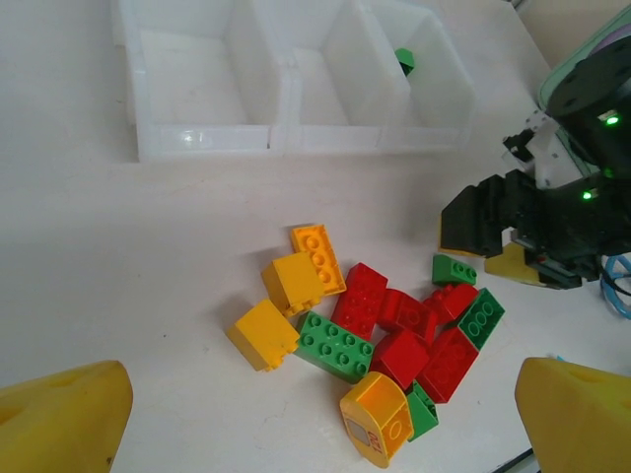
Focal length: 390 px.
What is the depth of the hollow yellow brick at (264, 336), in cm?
26.9
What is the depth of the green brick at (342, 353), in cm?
30.6
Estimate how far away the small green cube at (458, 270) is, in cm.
38.0
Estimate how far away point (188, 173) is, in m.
0.331
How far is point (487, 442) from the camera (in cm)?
34.5
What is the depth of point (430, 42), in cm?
47.7
